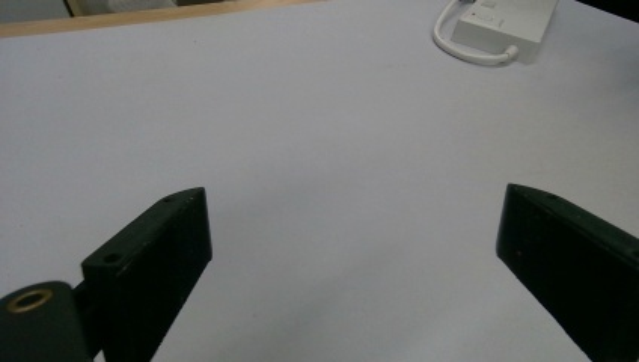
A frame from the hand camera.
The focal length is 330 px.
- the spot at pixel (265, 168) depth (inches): 8.3
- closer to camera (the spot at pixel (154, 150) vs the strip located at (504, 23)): spot at pixel (154, 150)
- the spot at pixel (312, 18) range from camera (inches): 15.1
